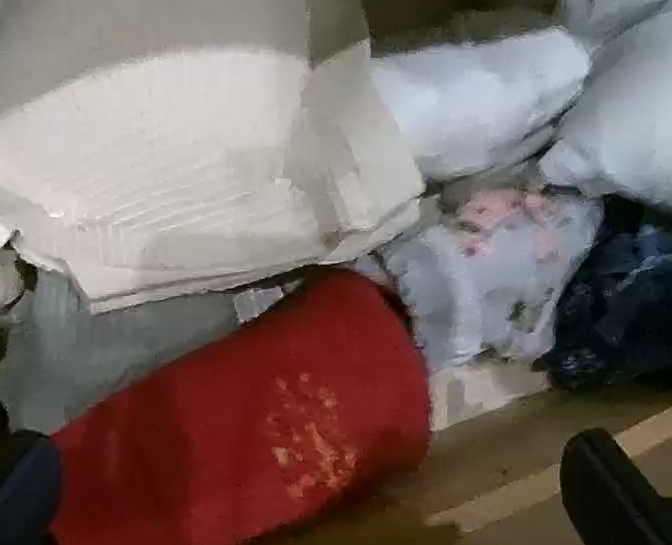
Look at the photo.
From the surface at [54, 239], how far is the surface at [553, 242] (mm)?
About 143 mm, straight-line.

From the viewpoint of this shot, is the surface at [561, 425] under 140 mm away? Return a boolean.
False

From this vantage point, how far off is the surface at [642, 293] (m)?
Maybe 0.172 m.

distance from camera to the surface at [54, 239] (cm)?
The depth is 14.2 cm.

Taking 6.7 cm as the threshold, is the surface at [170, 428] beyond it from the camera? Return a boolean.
True

